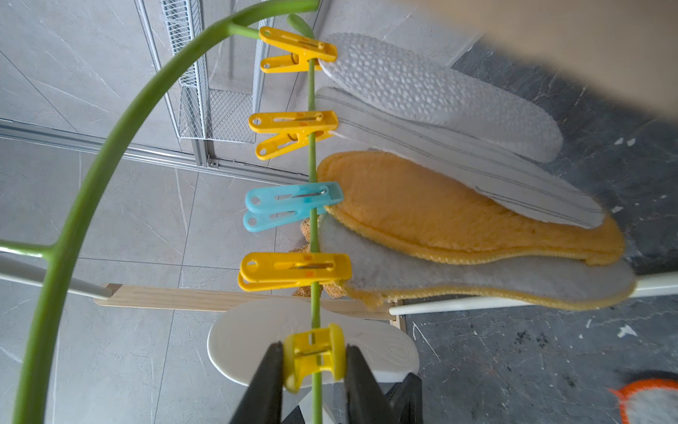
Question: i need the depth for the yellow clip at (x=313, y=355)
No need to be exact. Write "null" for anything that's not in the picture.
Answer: Approx. 0.10 m.

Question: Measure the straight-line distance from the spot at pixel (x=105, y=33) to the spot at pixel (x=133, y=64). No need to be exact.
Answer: Approx. 0.06 m.

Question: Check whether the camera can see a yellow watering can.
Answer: No.

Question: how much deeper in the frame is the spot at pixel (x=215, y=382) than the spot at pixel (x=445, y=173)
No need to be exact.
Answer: Approx. 0.48 m.

